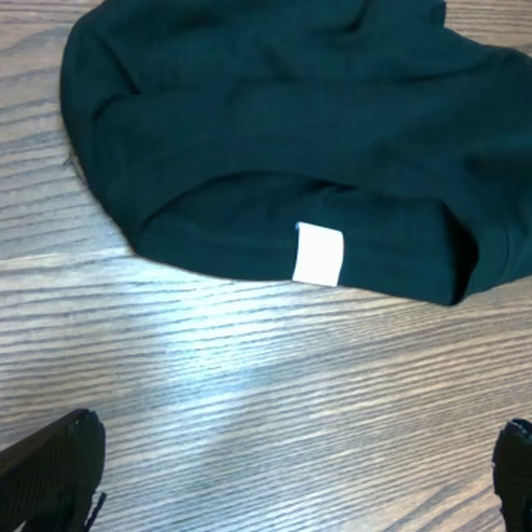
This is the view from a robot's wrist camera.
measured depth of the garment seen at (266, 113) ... 26.7 centimeters.
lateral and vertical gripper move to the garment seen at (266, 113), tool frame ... Left 2.0 centimeters, then up 3.2 centimeters.
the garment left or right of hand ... Left.
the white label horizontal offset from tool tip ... Right 1.0 centimeters.
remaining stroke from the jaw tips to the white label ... 17.2 centimeters.
